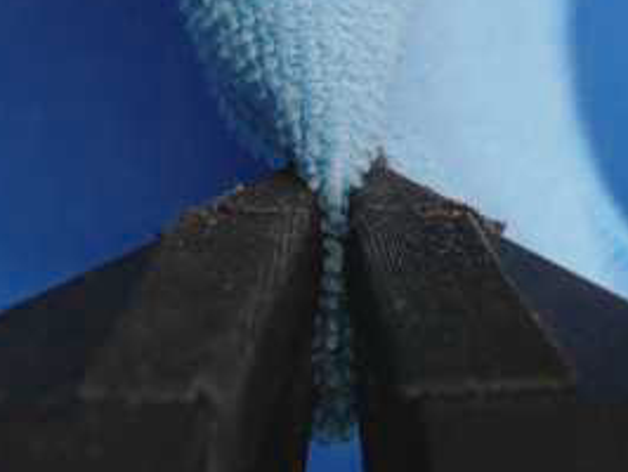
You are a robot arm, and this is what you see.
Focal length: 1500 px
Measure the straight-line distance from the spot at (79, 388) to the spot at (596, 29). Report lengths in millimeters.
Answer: 200 millimeters
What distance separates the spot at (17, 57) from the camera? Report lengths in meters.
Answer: 0.271 meters
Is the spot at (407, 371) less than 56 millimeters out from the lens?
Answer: no
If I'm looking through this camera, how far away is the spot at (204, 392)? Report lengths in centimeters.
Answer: 9.3 centimeters
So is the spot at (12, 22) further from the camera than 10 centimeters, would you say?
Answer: yes
